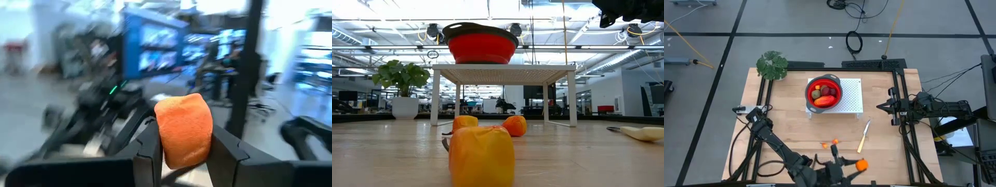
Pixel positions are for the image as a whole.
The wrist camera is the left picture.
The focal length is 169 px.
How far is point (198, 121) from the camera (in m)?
0.088
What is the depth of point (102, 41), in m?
4.539
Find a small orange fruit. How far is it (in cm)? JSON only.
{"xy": [184, 129], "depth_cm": 8.7}
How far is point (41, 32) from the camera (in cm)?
453.1
